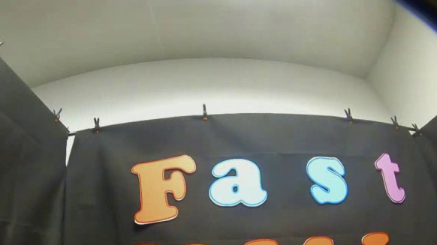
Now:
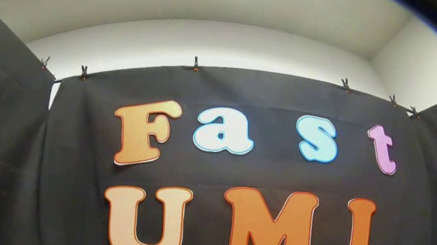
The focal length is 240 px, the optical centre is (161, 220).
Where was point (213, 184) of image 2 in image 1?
[231, 238]
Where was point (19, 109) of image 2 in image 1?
[38, 168]
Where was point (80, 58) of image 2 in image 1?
[91, 106]
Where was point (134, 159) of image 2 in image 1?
[153, 219]
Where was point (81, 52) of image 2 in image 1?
[90, 100]
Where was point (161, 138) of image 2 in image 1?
[178, 195]
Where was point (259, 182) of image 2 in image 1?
[275, 232]
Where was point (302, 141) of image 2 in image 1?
[314, 184]
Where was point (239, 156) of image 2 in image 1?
[254, 208]
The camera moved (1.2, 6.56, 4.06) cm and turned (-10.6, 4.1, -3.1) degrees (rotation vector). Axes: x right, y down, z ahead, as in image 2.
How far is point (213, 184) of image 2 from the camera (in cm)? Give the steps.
Match in image 1: (231, 238)
Lens distortion: too large to triangulate
Depth by eye ≈ 78.5 cm
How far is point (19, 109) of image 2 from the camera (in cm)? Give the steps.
Match in image 1: (38, 168)
Lens distortion: too large to triangulate
Depth by eye ≈ 66.2 cm
